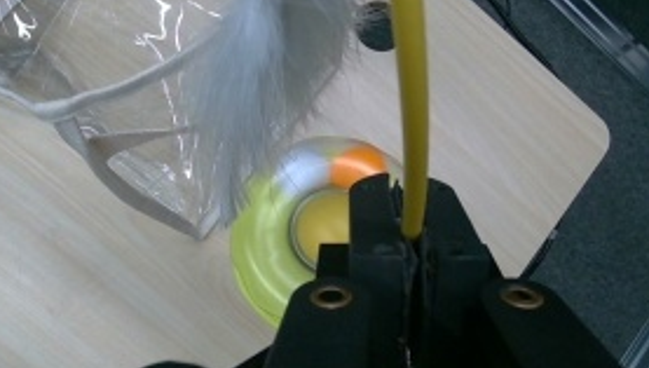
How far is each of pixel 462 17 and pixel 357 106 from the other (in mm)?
139

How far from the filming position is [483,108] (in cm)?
47.6

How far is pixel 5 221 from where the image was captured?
0.415 metres

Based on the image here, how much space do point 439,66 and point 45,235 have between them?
368 mm

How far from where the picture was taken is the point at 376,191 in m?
0.118

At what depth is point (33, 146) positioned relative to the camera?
0.425m

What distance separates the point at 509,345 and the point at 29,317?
43.9cm

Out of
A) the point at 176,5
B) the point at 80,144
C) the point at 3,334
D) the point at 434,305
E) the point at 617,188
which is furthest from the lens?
the point at 617,188

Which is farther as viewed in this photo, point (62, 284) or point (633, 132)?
point (633, 132)

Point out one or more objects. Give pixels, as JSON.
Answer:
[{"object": "thin yellow stick", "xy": [404, 55]}]

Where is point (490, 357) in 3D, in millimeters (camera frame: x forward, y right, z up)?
(66, 22, -23)

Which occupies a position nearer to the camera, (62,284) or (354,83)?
(62,284)

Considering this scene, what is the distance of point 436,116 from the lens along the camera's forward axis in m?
0.470

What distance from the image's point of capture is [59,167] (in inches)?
16.73

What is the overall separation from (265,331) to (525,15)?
42.43 inches

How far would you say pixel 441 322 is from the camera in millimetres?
80

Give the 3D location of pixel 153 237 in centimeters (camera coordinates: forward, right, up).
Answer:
(42.7, -14.0, -4.4)

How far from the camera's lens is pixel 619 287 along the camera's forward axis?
114.6 cm
